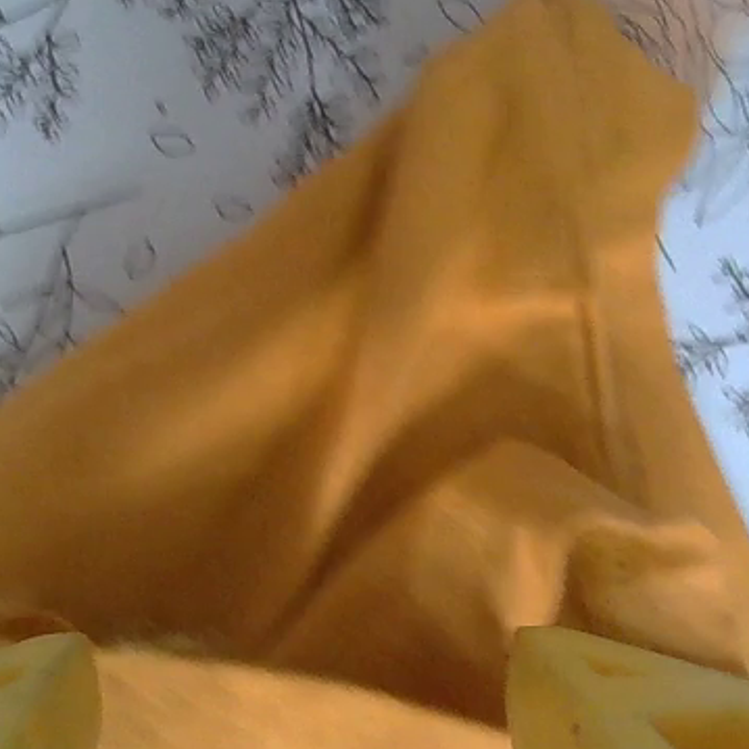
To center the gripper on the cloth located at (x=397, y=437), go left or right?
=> right
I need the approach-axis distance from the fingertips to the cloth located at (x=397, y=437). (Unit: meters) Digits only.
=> 0.051
